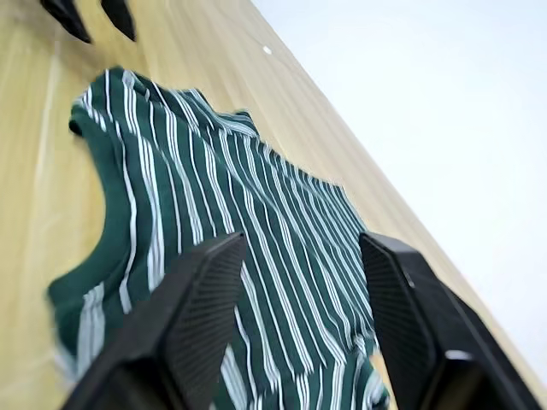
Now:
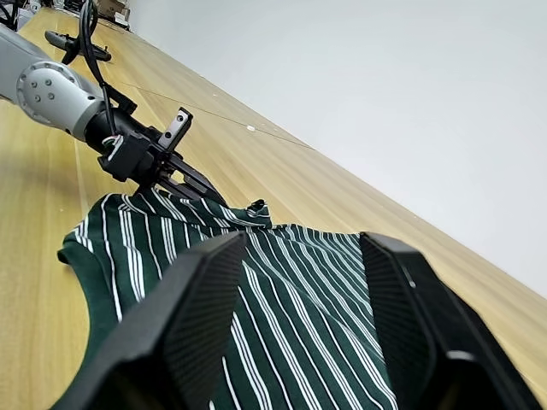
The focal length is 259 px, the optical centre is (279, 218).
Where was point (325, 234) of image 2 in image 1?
[313, 179]
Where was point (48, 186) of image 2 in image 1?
[20, 27]
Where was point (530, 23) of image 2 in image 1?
out of view
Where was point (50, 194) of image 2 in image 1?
[21, 36]
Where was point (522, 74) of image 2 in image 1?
out of view
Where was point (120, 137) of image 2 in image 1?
out of view
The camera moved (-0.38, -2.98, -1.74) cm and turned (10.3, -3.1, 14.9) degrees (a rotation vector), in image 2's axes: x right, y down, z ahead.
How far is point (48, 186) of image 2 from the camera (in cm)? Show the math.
Same point in image 1: (20, 27)
Lens distortion: too large to triangulate
Estimated depth: about 26.8 cm
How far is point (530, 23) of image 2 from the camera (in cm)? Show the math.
Same point in image 1: out of view, so can't triangulate
Estimated depth: about 56.3 cm
